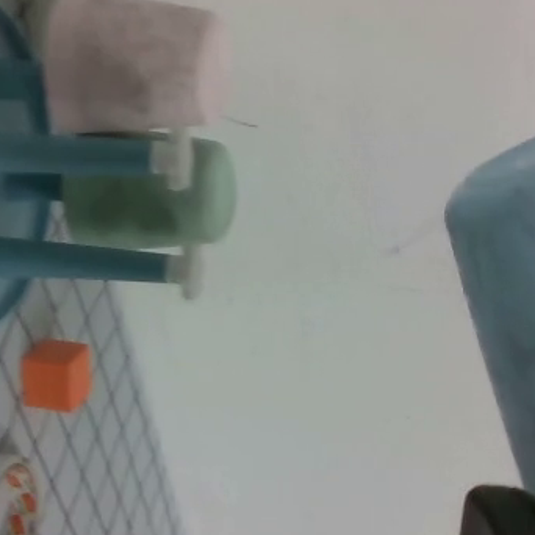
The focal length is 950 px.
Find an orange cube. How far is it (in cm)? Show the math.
Pixel: (57, 365)
Edge pixels: (56, 340), (56, 410)
Size in the image = 410 − 340 = 70 px
True size ≈ 5.0 cm
Depth = focal length × true size / size in the image = 950 × 5.0 / 70 = 67.9 cm
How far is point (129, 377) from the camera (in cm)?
88.8
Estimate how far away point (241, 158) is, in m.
0.693
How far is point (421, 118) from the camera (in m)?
0.629
